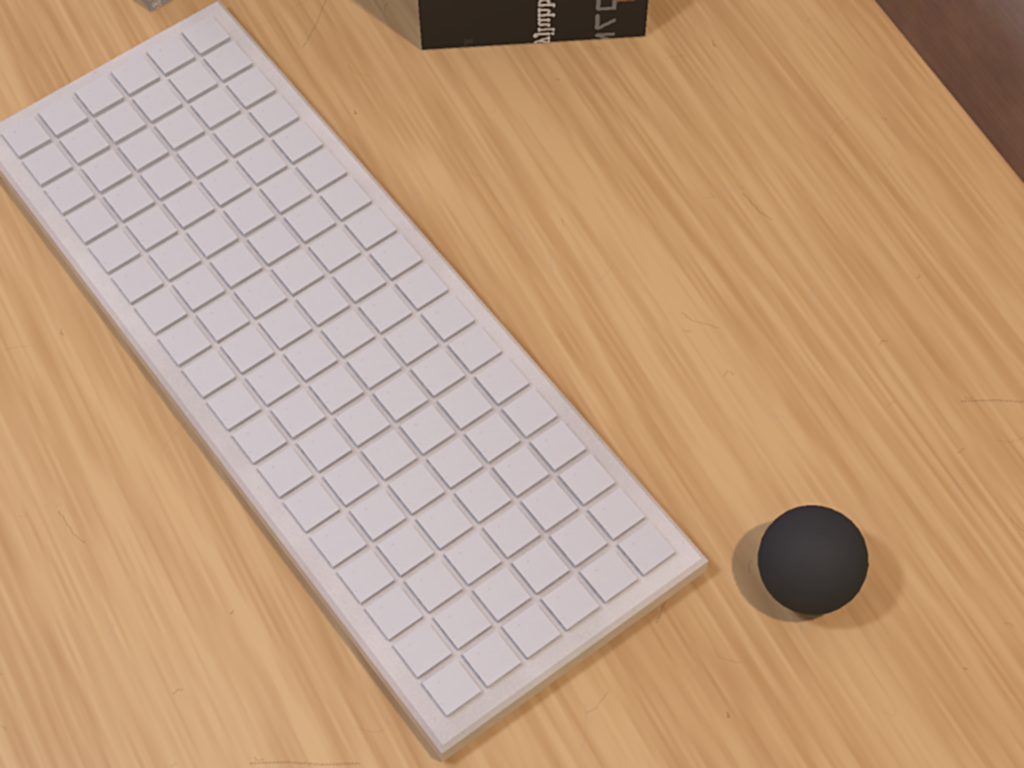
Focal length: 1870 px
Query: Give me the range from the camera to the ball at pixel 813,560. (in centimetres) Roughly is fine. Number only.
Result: 71
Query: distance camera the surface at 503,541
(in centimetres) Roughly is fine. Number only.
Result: 74
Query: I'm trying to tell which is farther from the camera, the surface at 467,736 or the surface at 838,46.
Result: surface at 838,46
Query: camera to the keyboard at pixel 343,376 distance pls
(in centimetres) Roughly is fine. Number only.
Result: 78
